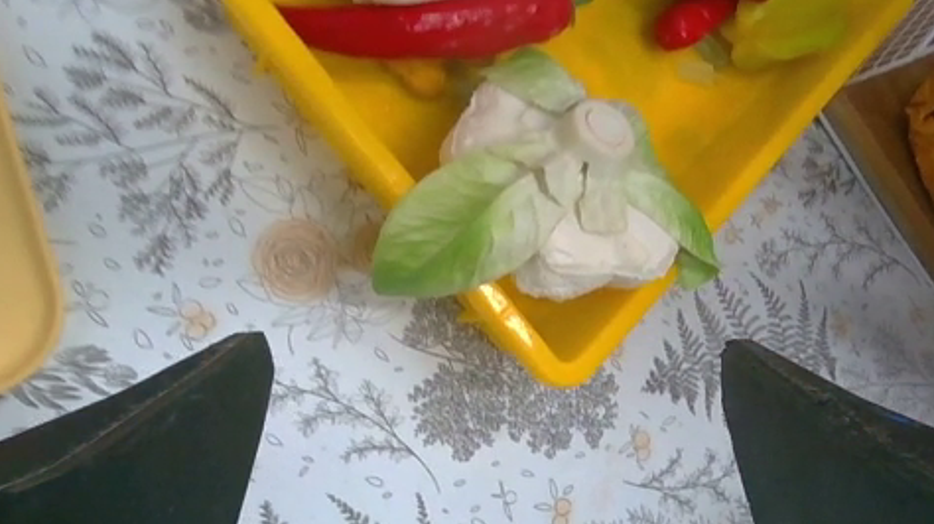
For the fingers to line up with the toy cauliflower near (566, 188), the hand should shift 3 centimeters to the right.
